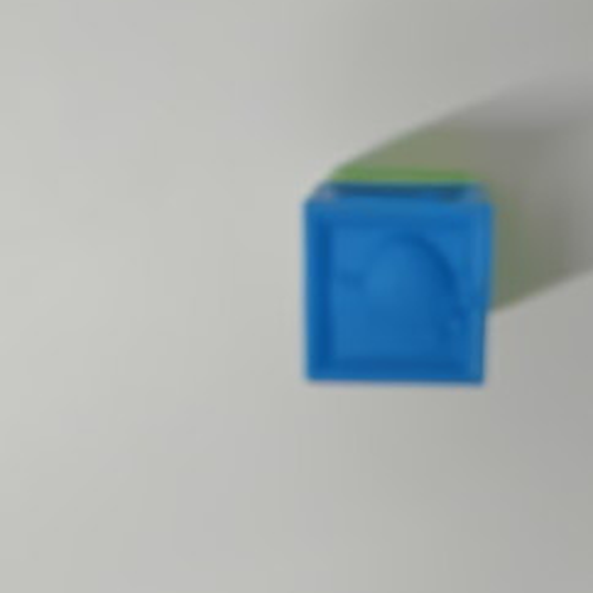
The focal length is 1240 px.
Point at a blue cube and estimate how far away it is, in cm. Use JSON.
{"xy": [398, 251], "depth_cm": 35.5}
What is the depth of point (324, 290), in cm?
35.9
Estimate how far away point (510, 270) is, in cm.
45.5
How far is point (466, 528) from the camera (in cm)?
48.5
